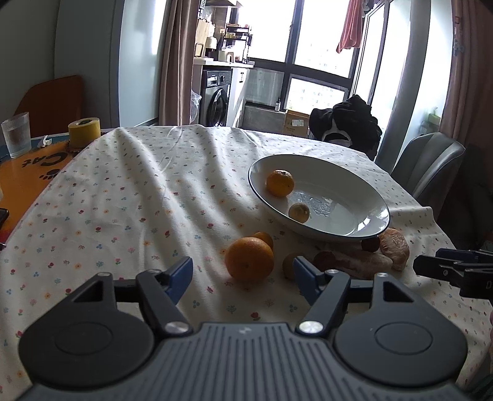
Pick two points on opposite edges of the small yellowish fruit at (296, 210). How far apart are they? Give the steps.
True size ≈ 2.6 cm
Endpoints: (289, 207), (309, 217)
Apparent size = √((309 − 289)² + (217 − 207)²) = 22 px
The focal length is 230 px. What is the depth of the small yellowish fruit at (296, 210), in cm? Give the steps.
Depth = focal length × true size / apparent size = 230 × 2.6 / 22 = 27.2 cm
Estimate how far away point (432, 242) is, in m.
0.295
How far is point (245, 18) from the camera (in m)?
2.224
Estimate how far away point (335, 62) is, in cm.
224.1
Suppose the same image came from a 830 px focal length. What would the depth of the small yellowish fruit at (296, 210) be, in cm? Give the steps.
Depth = focal length × true size / apparent size = 830 × 2.6 / 22 = 98.1 cm
